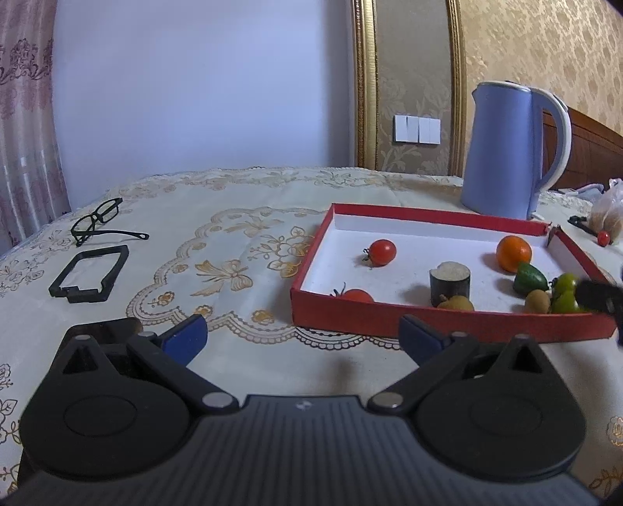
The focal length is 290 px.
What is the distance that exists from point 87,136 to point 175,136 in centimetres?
41.4

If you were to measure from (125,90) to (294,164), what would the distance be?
70.7 cm

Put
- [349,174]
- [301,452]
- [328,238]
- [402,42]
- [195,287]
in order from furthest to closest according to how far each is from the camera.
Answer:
[402,42]
[349,174]
[328,238]
[195,287]
[301,452]

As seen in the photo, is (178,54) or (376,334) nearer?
(376,334)

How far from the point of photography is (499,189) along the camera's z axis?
37.9 cm

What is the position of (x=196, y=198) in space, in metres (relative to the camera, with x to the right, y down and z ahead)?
(-0.200, -0.091, 0.511)

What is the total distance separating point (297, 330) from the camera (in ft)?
0.683

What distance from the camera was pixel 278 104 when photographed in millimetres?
887

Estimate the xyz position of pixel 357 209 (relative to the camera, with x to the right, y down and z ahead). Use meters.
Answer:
(0.065, -0.045, 0.346)

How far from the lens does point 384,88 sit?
79.7cm

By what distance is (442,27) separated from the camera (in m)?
0.693

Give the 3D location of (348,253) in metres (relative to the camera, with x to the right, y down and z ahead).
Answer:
(0.047, 0.006, 0.306)

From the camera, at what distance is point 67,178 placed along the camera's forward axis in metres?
0.915

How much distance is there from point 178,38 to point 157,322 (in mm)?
1009

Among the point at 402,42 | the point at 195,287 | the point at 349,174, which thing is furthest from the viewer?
the point at 402,42

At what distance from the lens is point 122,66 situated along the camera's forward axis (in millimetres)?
762

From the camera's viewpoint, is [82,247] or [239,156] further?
[239,156]

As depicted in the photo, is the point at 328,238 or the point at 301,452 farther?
the point at 328,238

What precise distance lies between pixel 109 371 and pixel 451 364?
99 millimetres

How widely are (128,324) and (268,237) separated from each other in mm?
196

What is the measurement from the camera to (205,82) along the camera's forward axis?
0.835 m

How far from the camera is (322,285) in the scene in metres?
0.255

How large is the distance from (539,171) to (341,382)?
0.450 m
